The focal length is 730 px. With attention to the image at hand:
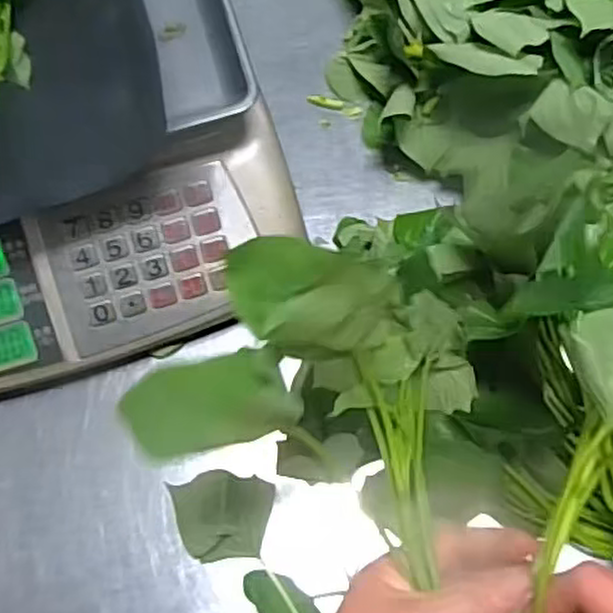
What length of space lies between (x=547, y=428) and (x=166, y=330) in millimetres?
253

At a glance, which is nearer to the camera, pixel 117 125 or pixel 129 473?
pixel 117 125

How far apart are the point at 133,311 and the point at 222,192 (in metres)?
0.099

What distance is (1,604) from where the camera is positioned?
1.530 ft

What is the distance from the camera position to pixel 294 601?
1.483ft

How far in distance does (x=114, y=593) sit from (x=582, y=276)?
0.339m

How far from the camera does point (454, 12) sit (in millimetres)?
498

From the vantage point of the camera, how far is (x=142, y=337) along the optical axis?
1.621 feet

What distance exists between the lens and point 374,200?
54.2 centimetres

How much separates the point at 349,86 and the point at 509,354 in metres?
0.259

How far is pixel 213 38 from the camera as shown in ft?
1.562

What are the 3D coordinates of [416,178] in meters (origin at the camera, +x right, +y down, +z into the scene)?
(0.083, -0.099, 0.546)

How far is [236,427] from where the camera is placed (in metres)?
0.331

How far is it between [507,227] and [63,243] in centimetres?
28.0

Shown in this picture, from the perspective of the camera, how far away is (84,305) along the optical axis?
1.580ft

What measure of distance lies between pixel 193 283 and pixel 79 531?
174 millimetres

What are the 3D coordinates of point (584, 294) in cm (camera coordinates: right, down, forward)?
(14.6, -0.7, 38.2)

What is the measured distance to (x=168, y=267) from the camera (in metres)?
0.483

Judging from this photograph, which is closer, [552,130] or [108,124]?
[108,124]

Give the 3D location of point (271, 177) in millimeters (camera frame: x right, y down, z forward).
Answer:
(-24, -89, 488)
